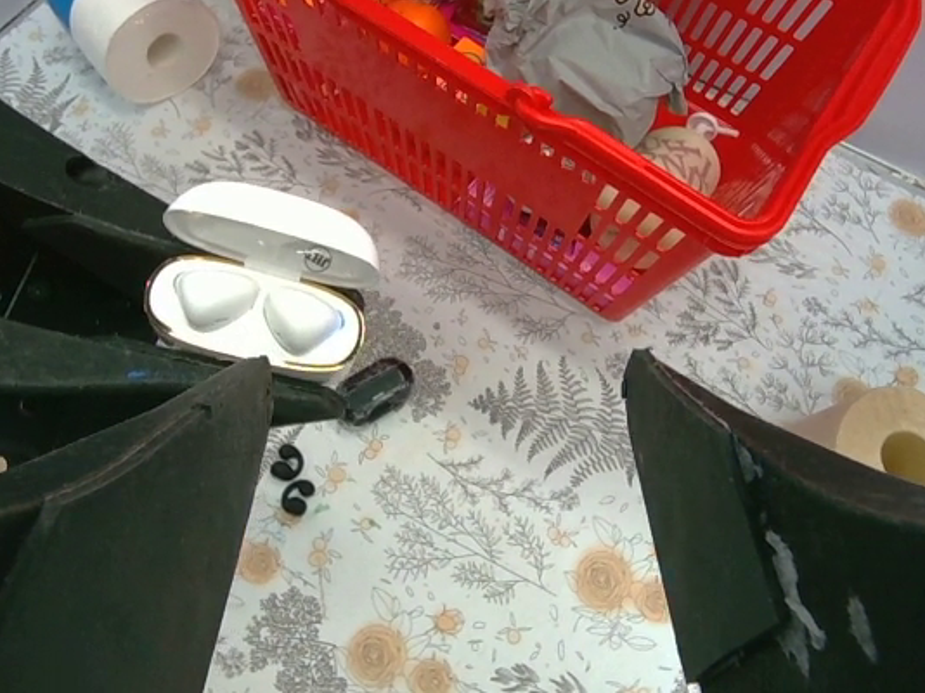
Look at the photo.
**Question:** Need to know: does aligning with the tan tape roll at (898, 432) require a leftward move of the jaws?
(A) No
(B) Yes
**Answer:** A

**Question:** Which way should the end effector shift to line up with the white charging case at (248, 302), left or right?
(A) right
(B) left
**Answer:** B

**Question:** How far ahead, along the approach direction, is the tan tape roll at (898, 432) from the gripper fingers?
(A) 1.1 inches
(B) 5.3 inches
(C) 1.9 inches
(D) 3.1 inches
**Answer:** B

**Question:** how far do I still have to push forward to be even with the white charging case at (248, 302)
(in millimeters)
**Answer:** 24 millimeters

